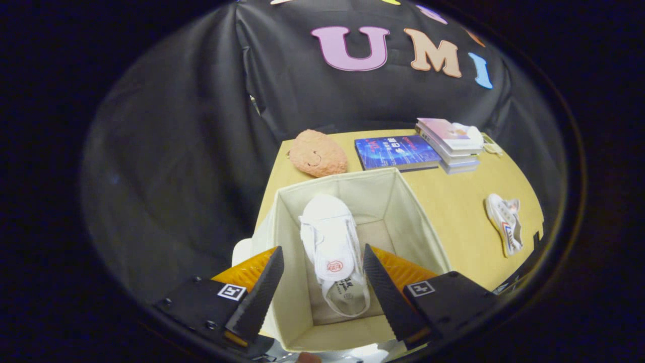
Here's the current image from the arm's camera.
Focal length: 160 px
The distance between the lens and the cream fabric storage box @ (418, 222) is 7.6 inches.
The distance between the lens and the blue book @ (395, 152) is 18.4 inches.
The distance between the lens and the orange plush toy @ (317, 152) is 16.8 inches.
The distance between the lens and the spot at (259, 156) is 27.3 inches.
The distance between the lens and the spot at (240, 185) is 25.4 inches.
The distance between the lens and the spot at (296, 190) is 10.0 inches.
